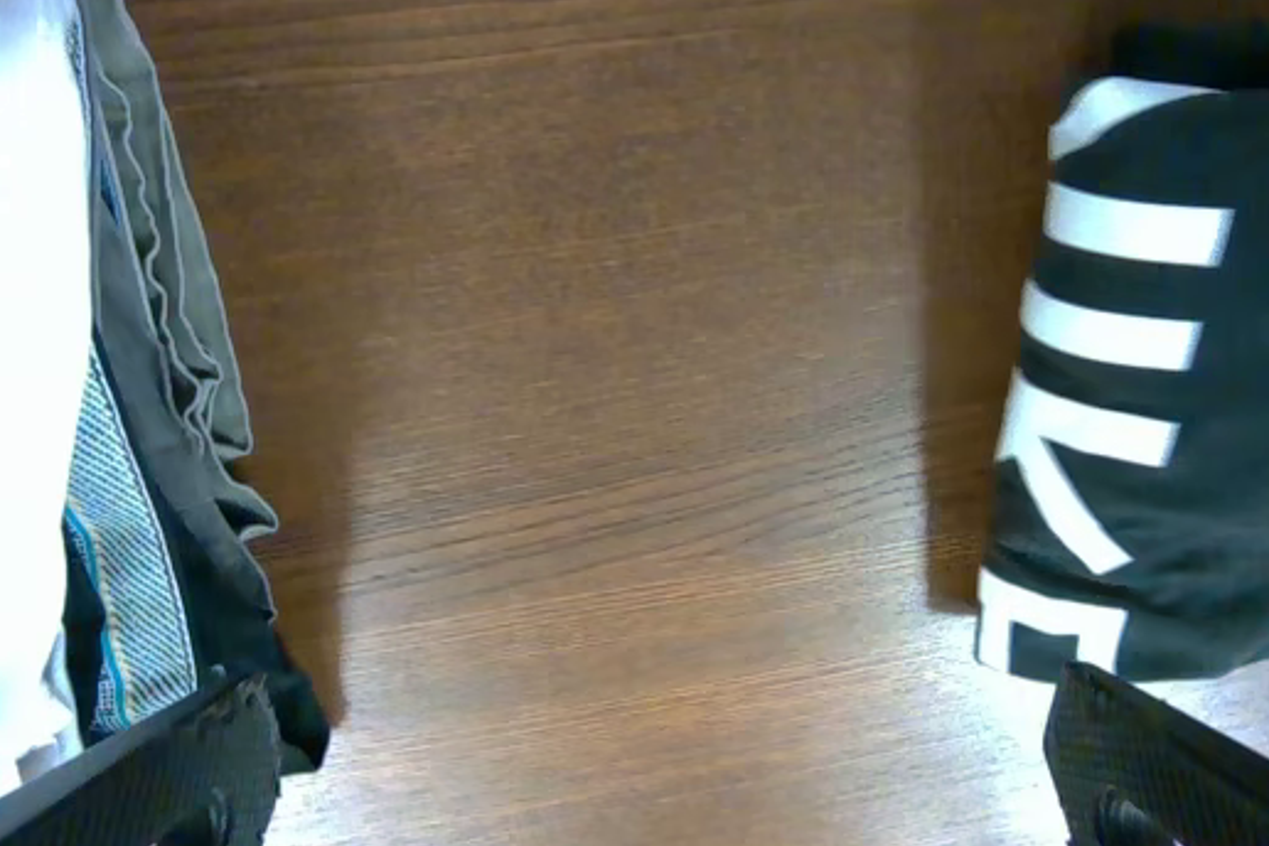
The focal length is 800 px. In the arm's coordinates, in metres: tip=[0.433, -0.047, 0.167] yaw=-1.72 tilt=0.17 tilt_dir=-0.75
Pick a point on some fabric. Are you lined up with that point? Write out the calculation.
Fabric: pixel (1221, 537)
Going straight down, the gripper lands at: (619, 360)
Offset right in the image ~ 0.185 m
Offset up in the image ~ -0.045 m
Image right, in the arm's axes = (cos(yaw), sin(yaw)) = (cos(-1.72), sin(-1.72)) = (-0.149, -0.989)
Image up, in the arm's axes = (-sin(yaw), cos(yaw)) = (0.989, -0.149)
Move = offset right * image right + offset up * image up = 0.185 * (-0.149, -0.989) + (-0.045) * (0.989, -0.149) = (-0.072, -0.176) m
Goal = tip + move = (0.433, -0.047) + (-0.072, -0.176) = (0.361, -0.223) m
Length of the move = sqrt((-0.072)**2 + (-0.176)**2) = 0.190 m
Lined up (within 0.02 m)? 0.190 >= 0.02, so no
